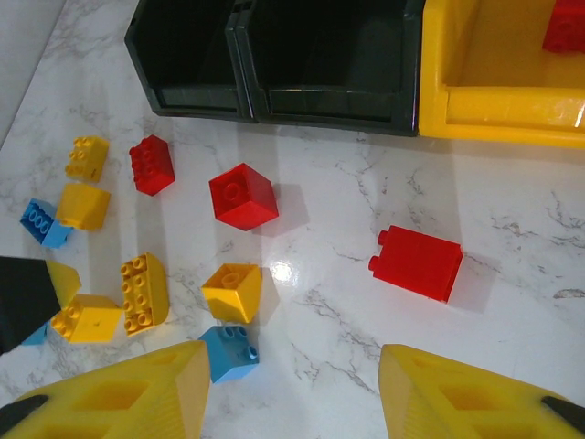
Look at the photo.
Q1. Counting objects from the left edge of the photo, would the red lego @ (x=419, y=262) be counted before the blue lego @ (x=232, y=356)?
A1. no

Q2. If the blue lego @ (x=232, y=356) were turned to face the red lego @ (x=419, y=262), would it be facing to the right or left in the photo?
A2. right

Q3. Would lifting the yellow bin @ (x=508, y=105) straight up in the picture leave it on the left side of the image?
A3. no

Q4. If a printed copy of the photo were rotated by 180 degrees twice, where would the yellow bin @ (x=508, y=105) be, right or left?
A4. right

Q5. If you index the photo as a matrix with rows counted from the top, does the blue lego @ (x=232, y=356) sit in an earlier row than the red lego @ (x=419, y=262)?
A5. no

